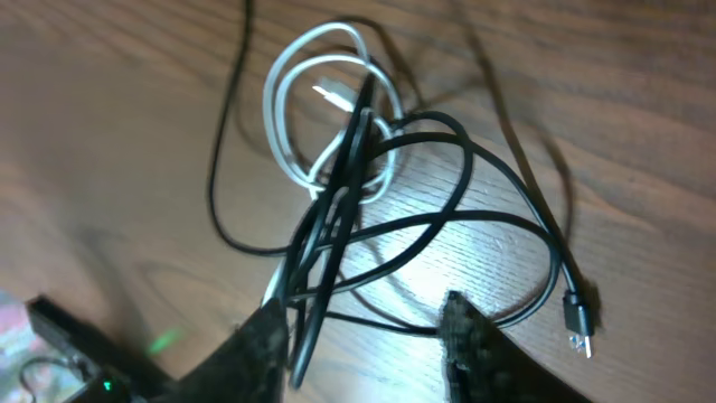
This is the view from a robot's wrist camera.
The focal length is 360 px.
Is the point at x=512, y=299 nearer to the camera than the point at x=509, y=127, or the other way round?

the point at x=509, y=127

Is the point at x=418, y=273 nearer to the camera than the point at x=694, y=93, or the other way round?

the point at x=694, y=93

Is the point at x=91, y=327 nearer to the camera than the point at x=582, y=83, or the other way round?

the point at x=582, y=83

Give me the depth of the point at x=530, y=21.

165 millimetres

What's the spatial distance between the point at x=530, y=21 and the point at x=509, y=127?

48 millimetres

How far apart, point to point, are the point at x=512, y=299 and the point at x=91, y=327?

558 millimetres

